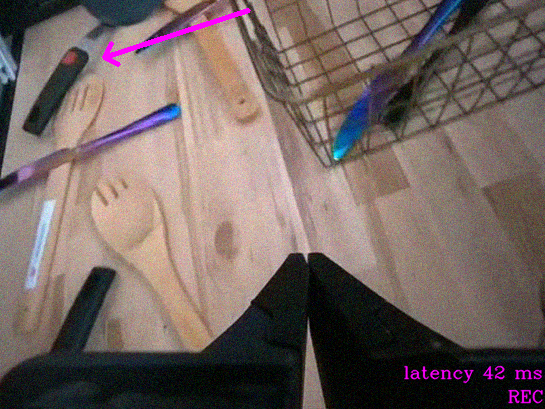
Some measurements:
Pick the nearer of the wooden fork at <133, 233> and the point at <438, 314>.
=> point at <438, 314>
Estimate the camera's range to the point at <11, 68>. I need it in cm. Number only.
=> 52.5
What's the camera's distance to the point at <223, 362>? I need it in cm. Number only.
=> 3.5
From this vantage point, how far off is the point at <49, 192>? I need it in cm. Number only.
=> 39.1
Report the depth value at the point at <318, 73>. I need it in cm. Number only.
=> 36.9
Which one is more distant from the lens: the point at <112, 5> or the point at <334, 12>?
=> point at <112, 5>
